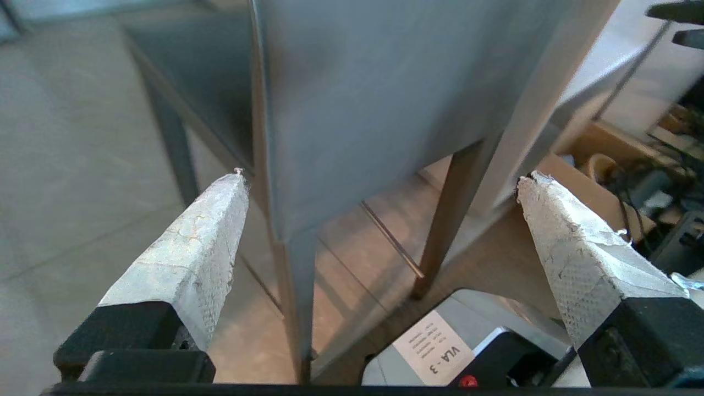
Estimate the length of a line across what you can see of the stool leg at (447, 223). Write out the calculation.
Physical size ≈ 4.8 cm
Endpoints: (433, 219), (458, 227)
Apparent size = √((458 − 433)² + (227 − 219)²) = 26 px
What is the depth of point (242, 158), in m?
0.369
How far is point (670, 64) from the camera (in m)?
0.964
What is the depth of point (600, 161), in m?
0.961
